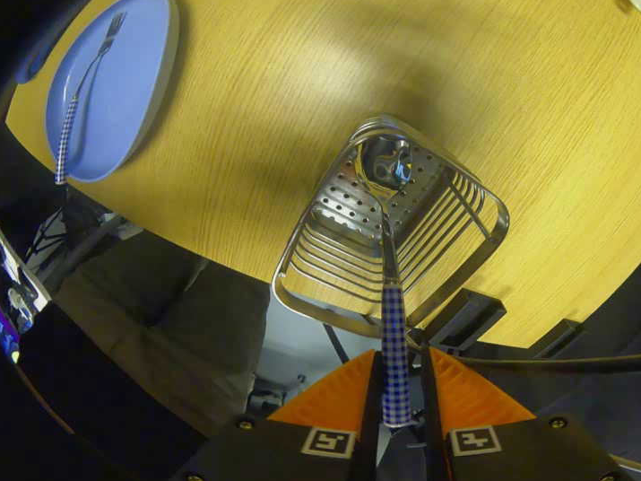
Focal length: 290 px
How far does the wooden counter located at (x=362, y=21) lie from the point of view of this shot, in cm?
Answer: approx. 13.6 cm
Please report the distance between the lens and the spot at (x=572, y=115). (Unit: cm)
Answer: approx. 14.0 cm
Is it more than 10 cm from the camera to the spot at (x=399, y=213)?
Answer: yes
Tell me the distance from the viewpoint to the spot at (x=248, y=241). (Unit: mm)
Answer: approx. 244 mm
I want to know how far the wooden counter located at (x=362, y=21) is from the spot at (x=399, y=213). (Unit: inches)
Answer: approx. 6.3 in
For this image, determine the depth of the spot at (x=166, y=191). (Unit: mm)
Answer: approx. 228 mm
